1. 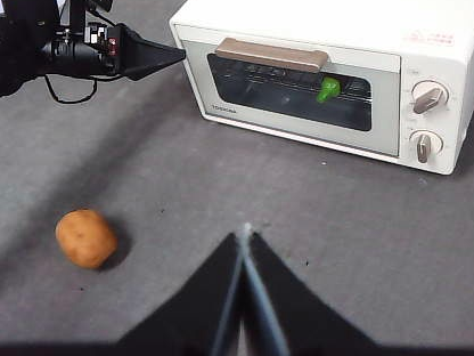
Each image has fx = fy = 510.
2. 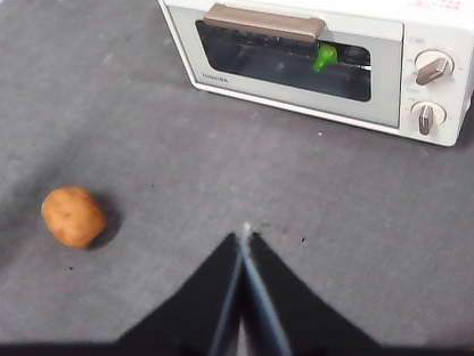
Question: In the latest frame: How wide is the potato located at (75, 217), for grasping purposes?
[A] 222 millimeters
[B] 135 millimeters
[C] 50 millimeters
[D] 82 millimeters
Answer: D

